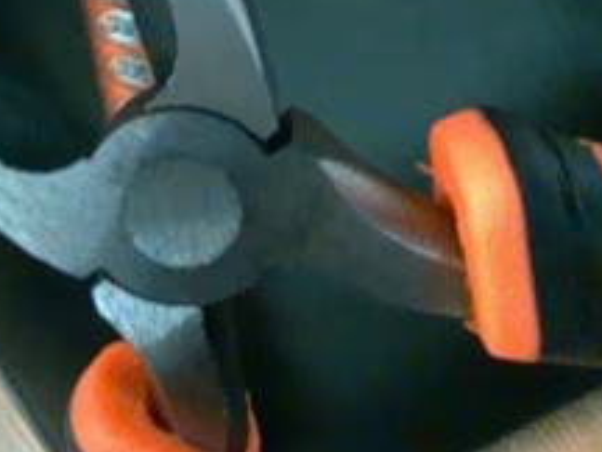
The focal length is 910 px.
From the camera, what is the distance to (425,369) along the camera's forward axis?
0.295 m

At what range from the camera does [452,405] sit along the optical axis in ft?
0.970

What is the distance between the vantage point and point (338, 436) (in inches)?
11.58

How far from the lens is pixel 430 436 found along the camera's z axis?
29.6cm

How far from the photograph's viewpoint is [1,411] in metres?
0.287

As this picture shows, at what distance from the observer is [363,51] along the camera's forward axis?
0.276 m

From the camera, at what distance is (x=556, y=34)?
283mm

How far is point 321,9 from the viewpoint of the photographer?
0.273 metres
